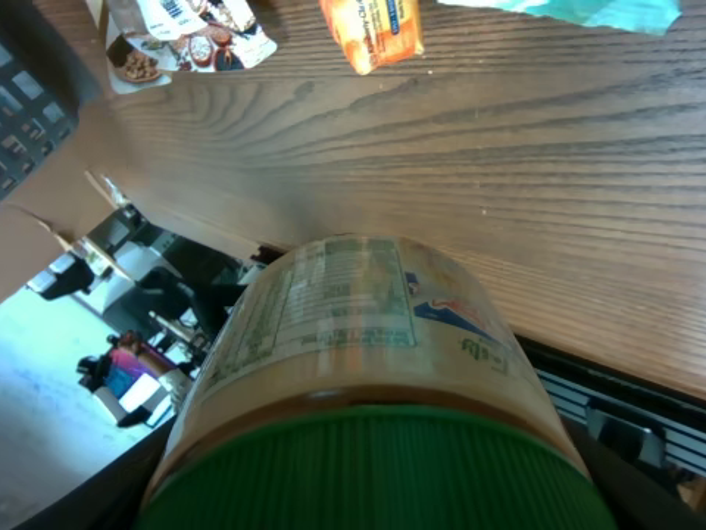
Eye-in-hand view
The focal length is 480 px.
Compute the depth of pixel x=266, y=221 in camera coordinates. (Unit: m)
0.47 metres, roughly.
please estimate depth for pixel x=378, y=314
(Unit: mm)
I'd say 76 millimetres.
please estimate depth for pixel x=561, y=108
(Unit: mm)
The camera is 175 millimetres from pixel x=561, y=108.
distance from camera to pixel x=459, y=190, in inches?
Approximately 10 inches.
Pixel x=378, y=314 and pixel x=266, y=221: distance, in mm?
About 409 millimetres, straight-line.
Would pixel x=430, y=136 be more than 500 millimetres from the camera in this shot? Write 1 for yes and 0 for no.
0
